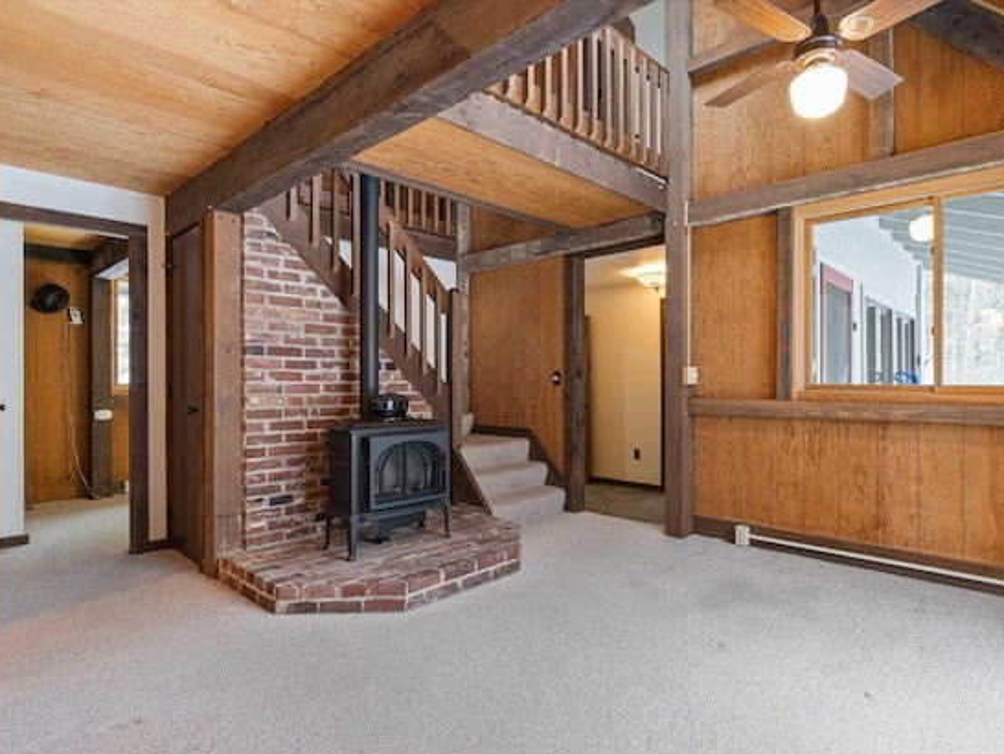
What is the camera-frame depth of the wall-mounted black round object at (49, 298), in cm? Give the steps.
Opposite edges: (28, 302), (69, 302)
Physical span parallel to the image plane ≈ 38.4 cm
Span in the image = 69 − 28 = 41 px
Focal length ≈ 580 px
Depth = focal length × physical span / span in the image = 580 × 38.4 / 41 = 543.2 cm
